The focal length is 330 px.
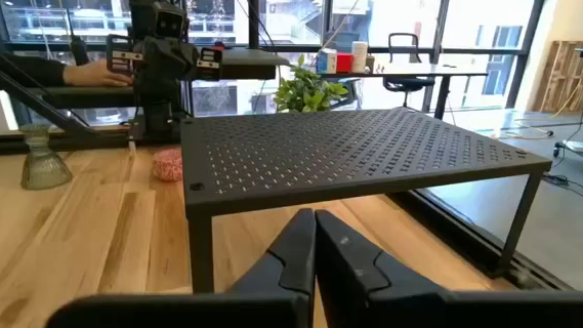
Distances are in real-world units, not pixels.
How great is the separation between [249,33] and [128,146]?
93.8 cm

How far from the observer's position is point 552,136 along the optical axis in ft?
11.816

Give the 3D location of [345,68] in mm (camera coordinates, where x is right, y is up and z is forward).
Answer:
(397, 702, 2449)

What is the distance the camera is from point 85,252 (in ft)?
1.228

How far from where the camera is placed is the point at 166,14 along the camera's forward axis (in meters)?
0.531

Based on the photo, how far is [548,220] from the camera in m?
2.080

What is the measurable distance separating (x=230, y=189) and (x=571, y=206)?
282.3 centimetres

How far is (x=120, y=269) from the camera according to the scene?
1.149ft

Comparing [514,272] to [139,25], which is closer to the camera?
[514,272]

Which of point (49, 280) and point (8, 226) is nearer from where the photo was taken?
point (49, 280)

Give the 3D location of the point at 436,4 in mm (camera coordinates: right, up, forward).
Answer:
(1608, 1764, 3685)

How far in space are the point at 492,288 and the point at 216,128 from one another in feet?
1.097

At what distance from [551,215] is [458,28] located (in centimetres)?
270.6

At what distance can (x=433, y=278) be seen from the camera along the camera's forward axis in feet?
1.162

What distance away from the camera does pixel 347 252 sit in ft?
0.243

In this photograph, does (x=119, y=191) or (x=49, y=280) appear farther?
(x=119, y=191)

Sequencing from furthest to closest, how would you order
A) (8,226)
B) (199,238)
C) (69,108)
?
(69,108)
(8,226)
(199,238)

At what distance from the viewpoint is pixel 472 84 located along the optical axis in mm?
4345

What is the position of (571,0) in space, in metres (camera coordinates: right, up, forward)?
(3.406, 1.993, 4.078)

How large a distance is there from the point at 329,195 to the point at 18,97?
688 millimetres

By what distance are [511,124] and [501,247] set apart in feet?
14.439

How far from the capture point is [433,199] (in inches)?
18.28

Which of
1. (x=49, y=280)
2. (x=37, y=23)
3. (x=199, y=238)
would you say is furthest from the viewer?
(x=37, y=23)
